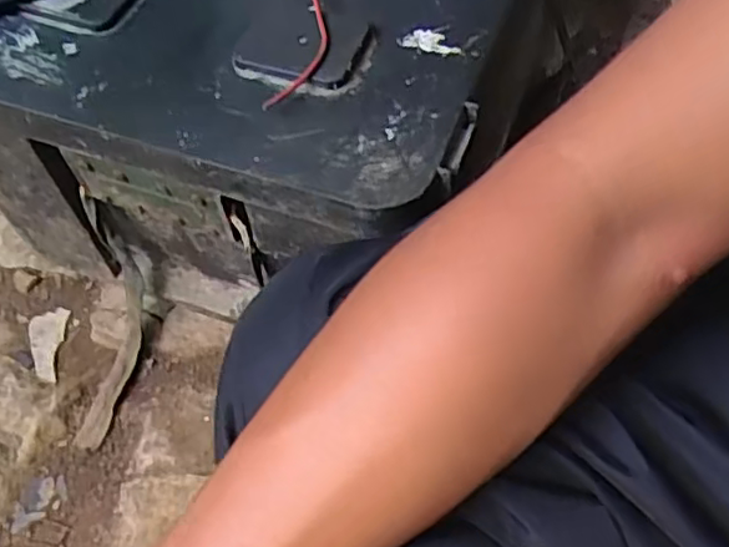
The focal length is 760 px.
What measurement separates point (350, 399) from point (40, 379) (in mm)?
411

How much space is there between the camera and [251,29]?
17.34 inches

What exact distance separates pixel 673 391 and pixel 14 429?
457 mm

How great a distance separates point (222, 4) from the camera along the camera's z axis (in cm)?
45.5

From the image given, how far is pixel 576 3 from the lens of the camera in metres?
0.759

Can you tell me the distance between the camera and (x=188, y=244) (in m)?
0.557

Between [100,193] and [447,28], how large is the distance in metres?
0.244

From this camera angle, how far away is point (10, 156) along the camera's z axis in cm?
49.4

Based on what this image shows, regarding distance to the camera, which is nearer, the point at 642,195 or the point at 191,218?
the point at 642,195

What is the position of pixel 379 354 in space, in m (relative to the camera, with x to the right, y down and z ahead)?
(0.005, 0.028, 0.262)

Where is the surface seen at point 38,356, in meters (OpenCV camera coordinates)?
(-0.255, 0.065, 0.604)

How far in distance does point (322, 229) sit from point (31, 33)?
0.216m

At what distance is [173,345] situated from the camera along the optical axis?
606 mm

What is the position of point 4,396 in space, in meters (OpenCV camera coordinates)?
(-0.269, 0.092, 0.577)

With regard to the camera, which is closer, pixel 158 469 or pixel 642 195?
pixel 642 195

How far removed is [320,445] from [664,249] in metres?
0.134

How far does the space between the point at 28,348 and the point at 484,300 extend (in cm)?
46.8

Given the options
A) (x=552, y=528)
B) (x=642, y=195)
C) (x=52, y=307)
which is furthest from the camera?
(x=52, y=307)

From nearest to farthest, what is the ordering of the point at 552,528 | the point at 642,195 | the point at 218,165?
the point at 642,195
the point at 552,528
the point at 218,165

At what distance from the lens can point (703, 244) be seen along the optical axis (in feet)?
0.815

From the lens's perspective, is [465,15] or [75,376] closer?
[465,15]

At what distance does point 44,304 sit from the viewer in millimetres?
630

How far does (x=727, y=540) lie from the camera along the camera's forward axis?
13.24 inches
